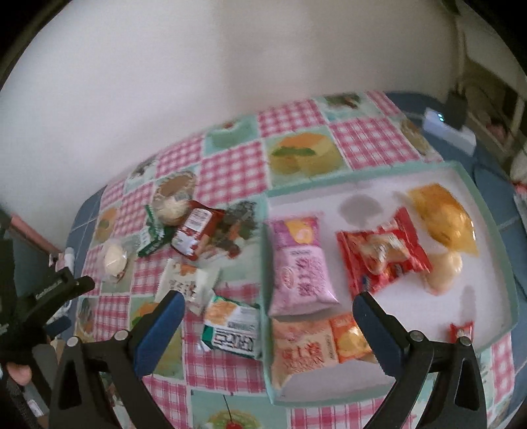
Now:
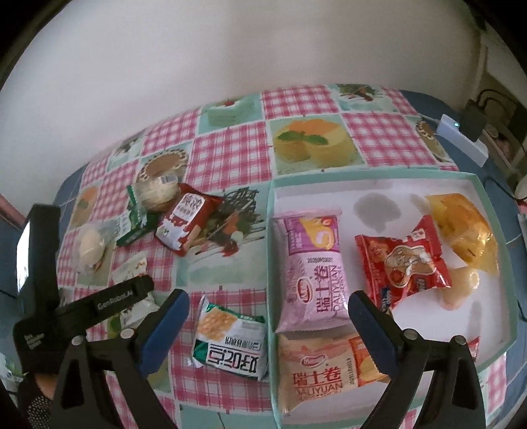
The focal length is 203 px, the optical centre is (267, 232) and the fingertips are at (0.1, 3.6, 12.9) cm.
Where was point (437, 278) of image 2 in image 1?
[412, 263]
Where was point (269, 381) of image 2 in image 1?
[263, 359]
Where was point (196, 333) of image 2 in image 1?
[204, 321]
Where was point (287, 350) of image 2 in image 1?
[275, 329]
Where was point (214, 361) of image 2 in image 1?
[219, 343]
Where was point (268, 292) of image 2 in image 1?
[262, 283]
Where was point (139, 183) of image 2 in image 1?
[155, 202]
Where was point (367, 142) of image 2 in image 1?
[351, 148]
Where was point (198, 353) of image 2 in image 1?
[206, 336]
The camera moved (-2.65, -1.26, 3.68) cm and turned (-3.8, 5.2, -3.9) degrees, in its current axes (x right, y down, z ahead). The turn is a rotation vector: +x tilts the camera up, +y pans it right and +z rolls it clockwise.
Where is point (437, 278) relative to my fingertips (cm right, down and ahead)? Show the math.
In image 1: (412, 263)
Lens distortion: too large to triangulate
Depth by eye ≈ 11.9 cm
Right of the camera ≈ 13.9 cm
Down from the camera ≈ 3.8 cm
Offset = (right, down, depth) - fingertips = (13.9, 3.8, 11.9) - (0.1, 3.6, 12.9) = (13.8, 0.2, -1.0) cm
Between the fingers? no
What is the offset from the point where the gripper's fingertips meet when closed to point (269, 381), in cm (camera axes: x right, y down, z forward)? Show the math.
In image 1: (263, 359)
Lens distortion: too large to triangulate
Depth by eye ≈ 12.2 cm
Right of the camera ≈ 0.2 cm
Down from the camera ≈ 11.1 cm
Offset = (right, down, depth) - fingertips = (0.2, 11.1, 12.2) - (0.1, 3.6, 12.9) = (0.1, 7.5, -0.7) cm
Between the fingers? no
